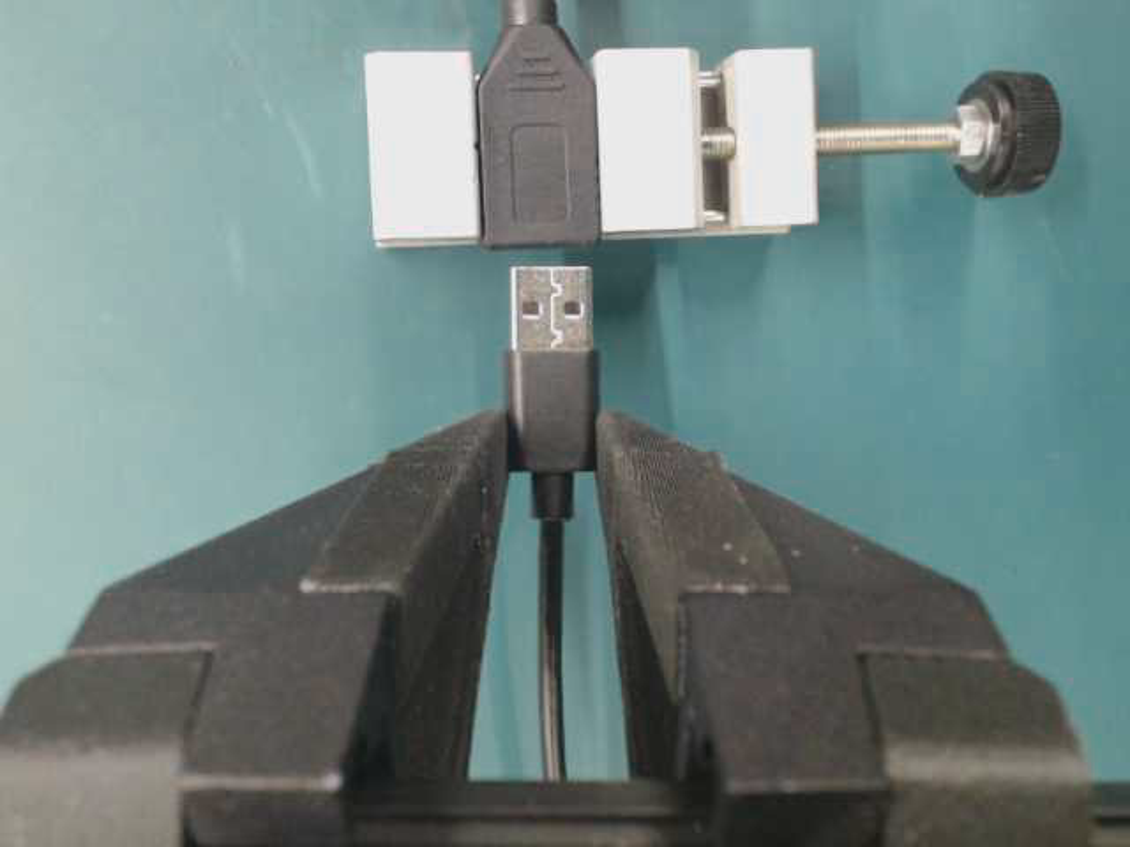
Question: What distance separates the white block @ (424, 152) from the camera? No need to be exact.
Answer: The camera is 16 centimetres from the white block @ (424, 152).

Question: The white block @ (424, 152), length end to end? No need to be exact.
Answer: It measures roughly 3 centimetres.

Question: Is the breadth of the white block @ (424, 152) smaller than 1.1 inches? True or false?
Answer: true

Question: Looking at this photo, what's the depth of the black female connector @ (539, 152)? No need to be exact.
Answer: About 17 centimetres from the camera.

